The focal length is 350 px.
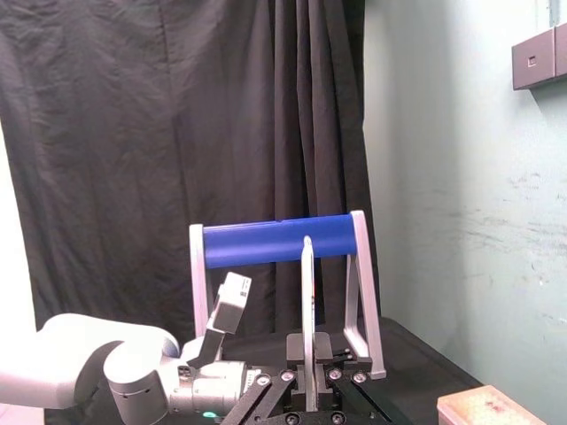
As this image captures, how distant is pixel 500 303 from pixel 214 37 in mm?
1188

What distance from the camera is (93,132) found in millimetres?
1290

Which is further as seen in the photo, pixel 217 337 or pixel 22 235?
pixel 22 235

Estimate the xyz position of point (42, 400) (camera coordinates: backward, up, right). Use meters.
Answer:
(-0.373, -0.197, -0.264)

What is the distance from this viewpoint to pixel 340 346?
2.307ft

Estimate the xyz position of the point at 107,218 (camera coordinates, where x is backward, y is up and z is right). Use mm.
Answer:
(-1318, 0, -681)

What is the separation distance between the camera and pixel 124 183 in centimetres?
129.6

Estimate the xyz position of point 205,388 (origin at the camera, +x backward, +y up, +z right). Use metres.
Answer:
(-0.368, -0.181, -0.087)

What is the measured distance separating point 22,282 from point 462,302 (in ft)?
5.180

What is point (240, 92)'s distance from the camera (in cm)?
121.1

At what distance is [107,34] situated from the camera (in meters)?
1.246

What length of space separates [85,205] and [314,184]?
89.9 cm

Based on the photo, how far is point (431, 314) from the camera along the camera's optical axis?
3.719 feet

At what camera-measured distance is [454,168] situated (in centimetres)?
94.5

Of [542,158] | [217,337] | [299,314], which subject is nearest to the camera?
[217,337]

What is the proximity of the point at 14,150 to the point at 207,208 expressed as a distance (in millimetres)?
800

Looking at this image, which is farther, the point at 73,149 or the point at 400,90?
the point at 73,149

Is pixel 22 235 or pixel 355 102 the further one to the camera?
pixel 22 235

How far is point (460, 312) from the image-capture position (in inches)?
39.16

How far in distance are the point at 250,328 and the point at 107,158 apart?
818 millimetres

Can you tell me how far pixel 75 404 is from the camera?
1.271 ft

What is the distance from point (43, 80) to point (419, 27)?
133.5 centimetres

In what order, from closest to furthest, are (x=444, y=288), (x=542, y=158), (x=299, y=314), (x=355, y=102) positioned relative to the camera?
(x=542, y=158) → (x=355, y=102) → (x=444, y=288) → (x=299, y=314)
